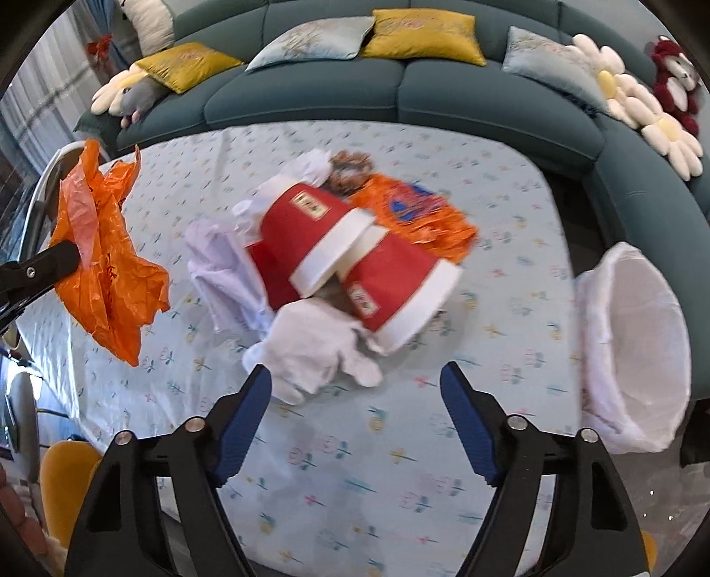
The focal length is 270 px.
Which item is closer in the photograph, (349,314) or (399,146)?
(349,314)

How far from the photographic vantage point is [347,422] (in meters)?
0.204

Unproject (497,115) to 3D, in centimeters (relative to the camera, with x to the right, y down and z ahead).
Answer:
(40.9, -53.0, 59.0)

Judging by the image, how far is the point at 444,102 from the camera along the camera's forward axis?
613 mm

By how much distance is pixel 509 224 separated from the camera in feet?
0.914

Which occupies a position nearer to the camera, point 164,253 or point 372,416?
point 372,416

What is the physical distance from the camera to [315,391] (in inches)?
8.09

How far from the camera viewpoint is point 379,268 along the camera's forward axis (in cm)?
21.0

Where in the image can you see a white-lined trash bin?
(635, 346)

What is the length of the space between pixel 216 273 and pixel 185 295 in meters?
0.110

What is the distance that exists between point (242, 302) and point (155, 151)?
591 mm

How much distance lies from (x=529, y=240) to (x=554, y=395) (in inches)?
6.79

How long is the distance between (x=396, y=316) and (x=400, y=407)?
2.89 inches

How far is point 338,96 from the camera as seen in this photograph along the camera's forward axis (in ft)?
2.187

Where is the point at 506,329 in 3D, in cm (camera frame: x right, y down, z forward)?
(13.8, 2.8, 22.6)

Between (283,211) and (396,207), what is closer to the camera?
(283,211)

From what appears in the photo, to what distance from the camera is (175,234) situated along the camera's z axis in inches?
12.34

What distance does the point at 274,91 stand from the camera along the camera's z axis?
67.8 centimetres
